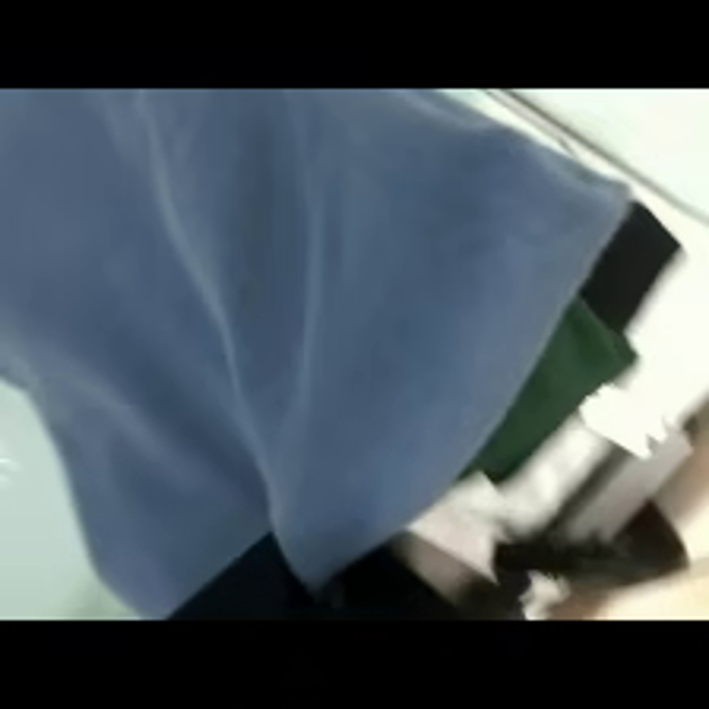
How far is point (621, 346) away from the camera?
41.5cm

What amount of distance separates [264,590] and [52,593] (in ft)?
1.299

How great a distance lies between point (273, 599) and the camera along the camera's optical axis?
140 mm

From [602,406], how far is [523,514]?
0.085 metres

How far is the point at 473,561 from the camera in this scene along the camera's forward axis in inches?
18.69

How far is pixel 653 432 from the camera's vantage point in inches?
17.28

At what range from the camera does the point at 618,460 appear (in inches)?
17.60

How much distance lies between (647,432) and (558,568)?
0.347 feet

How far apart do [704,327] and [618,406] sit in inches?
2.50

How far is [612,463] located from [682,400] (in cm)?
5.5

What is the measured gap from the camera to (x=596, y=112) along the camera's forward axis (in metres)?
0.378

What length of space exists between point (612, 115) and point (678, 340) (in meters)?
0.132

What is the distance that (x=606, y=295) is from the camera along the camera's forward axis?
1.343ft

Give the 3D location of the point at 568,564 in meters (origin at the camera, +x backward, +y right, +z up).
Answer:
(-0.474, 0.170, -0.112)

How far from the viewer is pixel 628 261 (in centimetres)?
40.3

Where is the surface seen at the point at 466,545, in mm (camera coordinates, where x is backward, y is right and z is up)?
(-472, 104, -99)

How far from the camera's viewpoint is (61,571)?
1.582 ft

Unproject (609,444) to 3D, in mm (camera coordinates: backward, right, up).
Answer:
(-443, 184, -31)
